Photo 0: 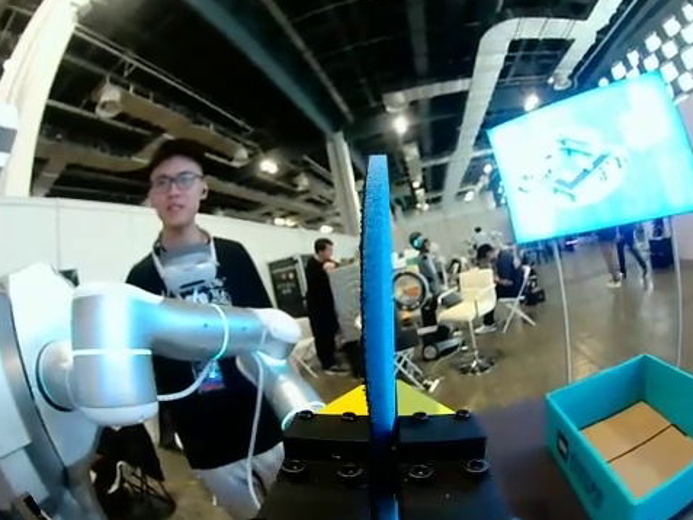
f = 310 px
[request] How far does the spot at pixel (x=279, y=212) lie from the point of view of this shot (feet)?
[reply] The spot at pixel (x=279, y=212) lies at roughly 22.8 feet from the camera.
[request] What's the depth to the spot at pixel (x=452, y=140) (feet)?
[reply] Looking through the camera, the spot at pixel (x=452, y=140) is about 20.8 feet away.
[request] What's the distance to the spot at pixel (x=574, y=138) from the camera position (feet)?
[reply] As far as I can tell, the spot at pixel (x=574, y=138) is 3.4 feet from the camera.
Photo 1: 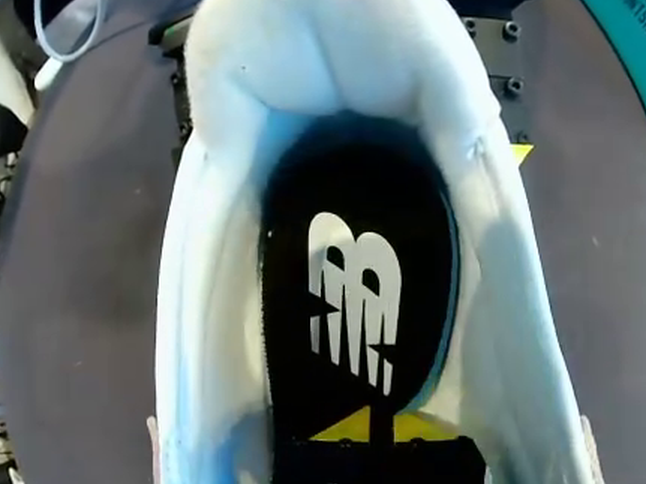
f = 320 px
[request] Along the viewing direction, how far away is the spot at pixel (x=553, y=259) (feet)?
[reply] Along the camera's viewing axis, the spot at pixel (x=553, y=259) is 0.4 feet out.
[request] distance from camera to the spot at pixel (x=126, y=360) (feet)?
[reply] The camera is separated from the spot at pixel (x=126, y=360) by 0.5 feet.
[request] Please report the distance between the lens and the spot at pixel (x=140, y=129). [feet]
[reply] As far as I can tell, the spot at pixel (x=140, y=129) is 0.6 feet from the camera.
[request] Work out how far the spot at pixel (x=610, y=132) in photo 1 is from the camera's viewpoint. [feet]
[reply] The distance from the camera to the spot at pixel (x=610, y=132) in photo 1 is 0.4 feet.
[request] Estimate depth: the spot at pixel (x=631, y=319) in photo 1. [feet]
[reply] Along the camera's viewing axis, the spot at pixel (x=631, y=319) in photo 1 is 0.4 feet out.
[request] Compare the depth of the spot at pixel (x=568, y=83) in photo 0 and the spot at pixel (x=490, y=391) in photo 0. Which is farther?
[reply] Measured from the camera, the farther of the spot at pixel (x=568, y=83) in photo 0 and the spot at pixel (x=490, y=391) in photo 0 is the spot at pixel (x=568, y=83) in photo 0.
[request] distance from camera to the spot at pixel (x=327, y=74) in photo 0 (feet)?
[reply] Seen from the camera, the spot at pixel (x=327, y=74) in photo 0 lies at a depth of 15.3 feet.
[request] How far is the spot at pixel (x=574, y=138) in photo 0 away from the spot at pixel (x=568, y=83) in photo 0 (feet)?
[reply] As the crow flies, the spot at pixel (x=574, y=138) in photo 0 to the spot at pixel (x=568, y=83) in photo 0 is 19.2 feet.
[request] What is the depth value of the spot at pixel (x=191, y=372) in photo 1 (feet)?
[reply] In camera coordinates, the spot at pixel (x=191, y=372) in photo 1 has a depth of 0.2 feet.
